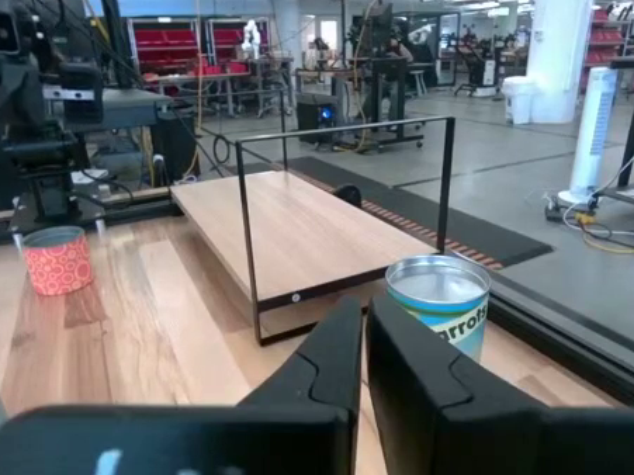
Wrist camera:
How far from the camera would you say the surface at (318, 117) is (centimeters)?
approximately 468.7 centimeters

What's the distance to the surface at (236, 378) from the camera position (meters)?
approximately 0.365 meters

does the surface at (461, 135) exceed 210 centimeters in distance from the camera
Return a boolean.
true

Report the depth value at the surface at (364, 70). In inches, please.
approximately 182.0 inches

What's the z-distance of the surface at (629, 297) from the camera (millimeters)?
approximately 2119 millimeters

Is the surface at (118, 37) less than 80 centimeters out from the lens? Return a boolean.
false

